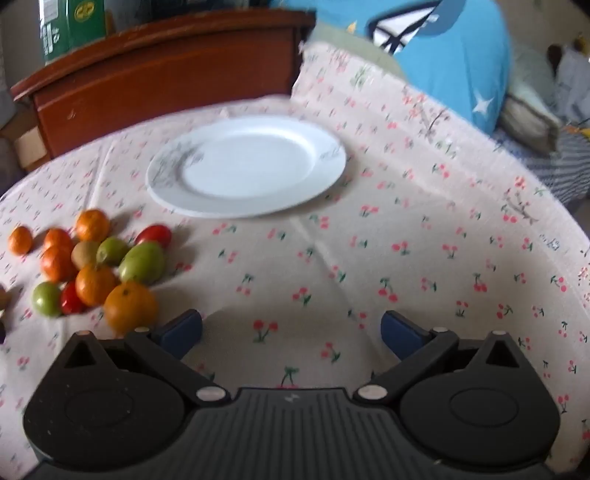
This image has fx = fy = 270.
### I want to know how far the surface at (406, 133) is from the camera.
About 249 mm.

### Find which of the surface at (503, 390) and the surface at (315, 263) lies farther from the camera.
Probably the surface at (315, 263).

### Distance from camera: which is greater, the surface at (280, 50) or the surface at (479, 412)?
The surface at (280, 50) is further away.

